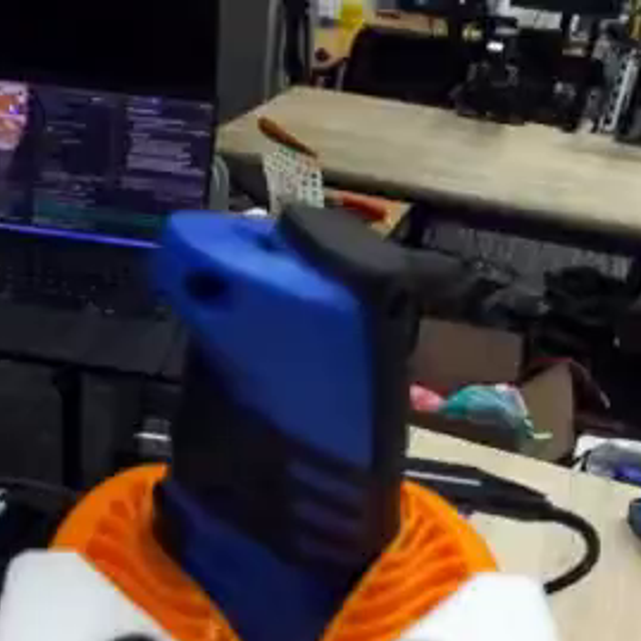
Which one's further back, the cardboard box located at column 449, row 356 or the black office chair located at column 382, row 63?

The black office chair.

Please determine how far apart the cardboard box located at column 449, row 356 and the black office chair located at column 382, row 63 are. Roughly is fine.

2989mm.

